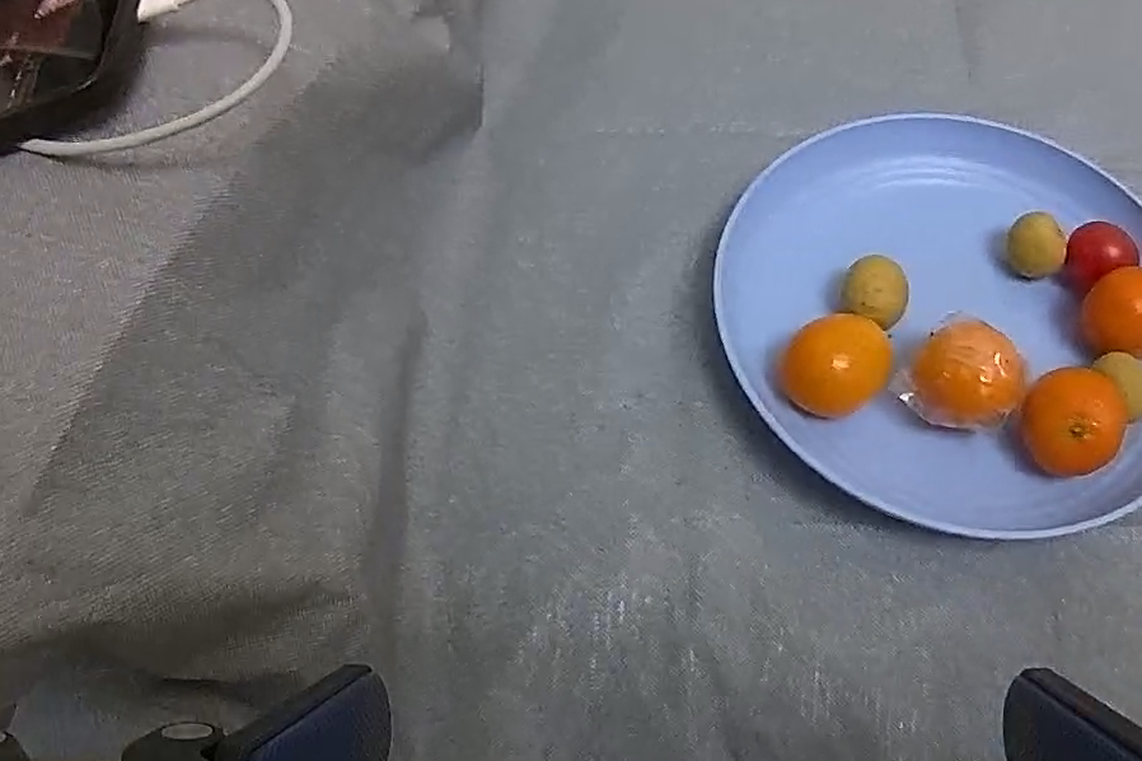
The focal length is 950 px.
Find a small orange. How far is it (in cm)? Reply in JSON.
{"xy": [839, 358], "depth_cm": 31.9}
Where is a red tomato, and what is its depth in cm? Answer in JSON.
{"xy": [1100, 248], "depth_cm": 34.4}
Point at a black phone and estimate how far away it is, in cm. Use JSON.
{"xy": [41, 52], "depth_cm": 21.2}
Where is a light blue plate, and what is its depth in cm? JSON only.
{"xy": [923, 191], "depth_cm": 38.2}
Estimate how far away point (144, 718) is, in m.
0.225
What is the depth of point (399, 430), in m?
0.323
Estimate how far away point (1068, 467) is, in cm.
31.0
